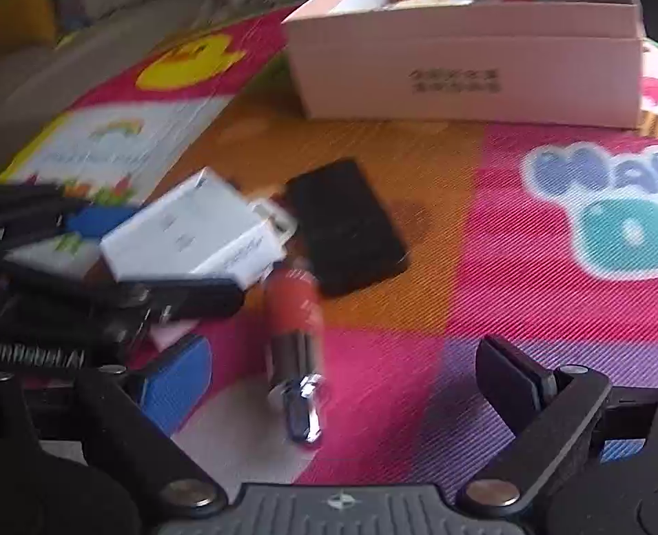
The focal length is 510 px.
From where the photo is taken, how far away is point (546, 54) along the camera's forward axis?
0.727 ft

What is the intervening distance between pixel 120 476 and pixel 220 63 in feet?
1.480

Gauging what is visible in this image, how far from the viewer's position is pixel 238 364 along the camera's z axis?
194mm

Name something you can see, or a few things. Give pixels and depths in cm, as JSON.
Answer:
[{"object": "white carton", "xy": [196, 237], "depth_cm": 21.4}, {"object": "red cylinder", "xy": [293, 327], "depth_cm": 17.4}]

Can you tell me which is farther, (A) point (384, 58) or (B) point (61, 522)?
(A) point (384, 58)

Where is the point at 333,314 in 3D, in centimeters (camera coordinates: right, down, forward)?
(0.2, 1.8, 20.1)

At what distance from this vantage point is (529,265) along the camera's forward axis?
0.623 feet

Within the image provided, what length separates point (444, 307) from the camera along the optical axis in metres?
0.188

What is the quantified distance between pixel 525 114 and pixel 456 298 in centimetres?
12.4

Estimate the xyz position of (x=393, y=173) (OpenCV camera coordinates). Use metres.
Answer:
(0.033, -0.047, 0.256)

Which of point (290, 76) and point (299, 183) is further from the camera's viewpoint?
point (290, 76)

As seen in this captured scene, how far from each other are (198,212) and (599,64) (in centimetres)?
20.6

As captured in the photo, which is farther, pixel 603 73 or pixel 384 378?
pixel 603 73

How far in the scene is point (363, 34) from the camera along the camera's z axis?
0.257 m

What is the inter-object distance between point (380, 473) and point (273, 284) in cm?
8.1

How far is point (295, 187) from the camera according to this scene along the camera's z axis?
0.258 meters

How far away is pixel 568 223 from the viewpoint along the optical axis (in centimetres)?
20.0

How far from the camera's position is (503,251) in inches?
7.87
